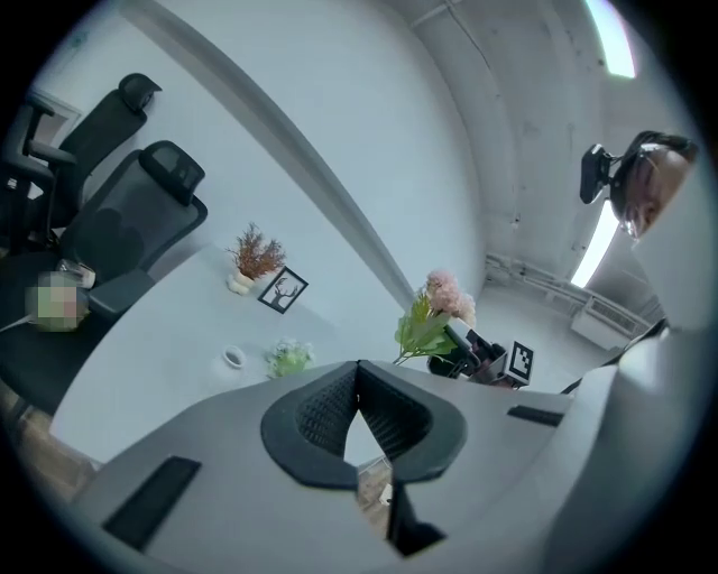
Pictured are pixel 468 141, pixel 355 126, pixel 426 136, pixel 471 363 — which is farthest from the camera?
pixel 468 141

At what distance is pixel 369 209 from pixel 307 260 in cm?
51.8

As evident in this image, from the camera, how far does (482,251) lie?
2.307 meters

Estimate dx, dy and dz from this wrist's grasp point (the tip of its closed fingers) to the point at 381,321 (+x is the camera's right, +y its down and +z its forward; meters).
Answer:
(0.256, 0.349, 1.613)

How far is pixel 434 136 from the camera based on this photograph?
3.463 ft

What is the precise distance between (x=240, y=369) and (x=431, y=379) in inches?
9.15

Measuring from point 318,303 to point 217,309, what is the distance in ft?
2.756

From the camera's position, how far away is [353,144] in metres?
0.802

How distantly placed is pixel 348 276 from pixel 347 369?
121.0 centimetres

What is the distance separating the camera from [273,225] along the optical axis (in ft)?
2.913

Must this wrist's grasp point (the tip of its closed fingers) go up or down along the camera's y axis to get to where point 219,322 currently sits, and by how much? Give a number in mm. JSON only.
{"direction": "down", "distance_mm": 53}

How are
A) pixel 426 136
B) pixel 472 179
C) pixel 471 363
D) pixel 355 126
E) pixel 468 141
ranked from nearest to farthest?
pixel 471 363 → pixel 355 126 → pixel 426 136 → pixel 468 141 → pixel 472 179

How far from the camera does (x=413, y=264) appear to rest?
1.435m

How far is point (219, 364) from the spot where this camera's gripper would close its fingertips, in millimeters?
208

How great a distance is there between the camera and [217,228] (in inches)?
28.56

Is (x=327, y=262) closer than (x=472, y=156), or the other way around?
(x=327, y=262)

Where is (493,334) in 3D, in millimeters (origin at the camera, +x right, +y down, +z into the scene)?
(2348, 898, 2380)

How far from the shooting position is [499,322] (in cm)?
241.4

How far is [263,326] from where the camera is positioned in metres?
0.544

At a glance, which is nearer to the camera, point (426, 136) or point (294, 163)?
point (294, 163)

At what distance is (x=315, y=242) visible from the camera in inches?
41.95

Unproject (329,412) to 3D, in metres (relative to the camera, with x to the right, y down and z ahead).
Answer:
(-0.014, 0.068, 0.075)

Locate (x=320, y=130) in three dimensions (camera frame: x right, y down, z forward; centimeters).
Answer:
(-18.8, -78.8, 68.7)

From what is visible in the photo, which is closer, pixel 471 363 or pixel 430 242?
pixel 471 363

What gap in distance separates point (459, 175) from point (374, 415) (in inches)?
79.87

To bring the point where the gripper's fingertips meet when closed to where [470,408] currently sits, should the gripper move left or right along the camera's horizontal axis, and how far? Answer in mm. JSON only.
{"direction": "right", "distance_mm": 38}

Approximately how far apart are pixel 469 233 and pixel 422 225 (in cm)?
101.9
